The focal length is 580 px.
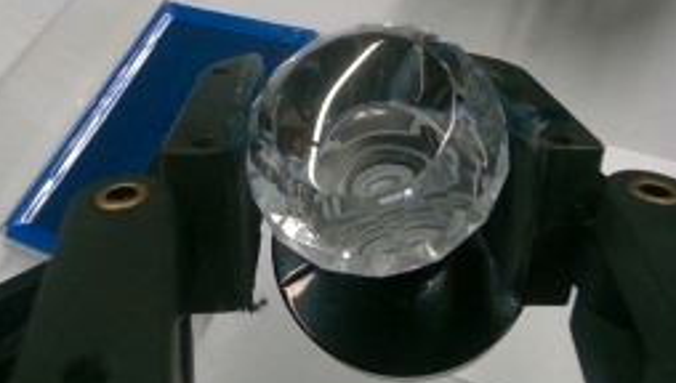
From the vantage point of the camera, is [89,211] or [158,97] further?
[158,97]

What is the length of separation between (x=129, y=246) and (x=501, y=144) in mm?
58

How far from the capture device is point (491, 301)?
0.10 meters

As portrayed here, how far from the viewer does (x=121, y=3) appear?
1.001 feet

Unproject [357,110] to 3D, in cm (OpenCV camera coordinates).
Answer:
(0.3, -1.4, 9.8)

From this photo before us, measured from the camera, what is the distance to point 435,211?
9.0cm

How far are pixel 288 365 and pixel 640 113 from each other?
0.17 metres

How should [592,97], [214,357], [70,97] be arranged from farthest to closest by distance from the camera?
[70,97] > [592,97] > [214,357]

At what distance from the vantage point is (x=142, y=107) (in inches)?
9.81

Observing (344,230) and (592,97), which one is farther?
(592,97)

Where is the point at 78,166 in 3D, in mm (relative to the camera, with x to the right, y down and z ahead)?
(-108, -11, 238)

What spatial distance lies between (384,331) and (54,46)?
0.881 feet

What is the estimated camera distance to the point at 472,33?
26.5 cm

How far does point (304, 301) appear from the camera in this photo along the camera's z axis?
10.5 centimetres

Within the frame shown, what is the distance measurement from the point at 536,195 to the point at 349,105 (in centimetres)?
3.4

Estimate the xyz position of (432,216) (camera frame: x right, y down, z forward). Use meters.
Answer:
(0.015, 0.004, 0.090)

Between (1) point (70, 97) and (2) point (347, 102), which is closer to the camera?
(2) point (347, 102)

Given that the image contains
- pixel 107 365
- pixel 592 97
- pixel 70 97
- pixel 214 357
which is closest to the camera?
pixel 107 365

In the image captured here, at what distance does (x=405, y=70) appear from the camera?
99mm

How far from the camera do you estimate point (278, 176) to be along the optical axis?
91 millimetres

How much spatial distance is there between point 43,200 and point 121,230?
0.19 m

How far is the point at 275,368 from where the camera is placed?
0.21 metres

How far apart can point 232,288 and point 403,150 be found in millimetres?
35
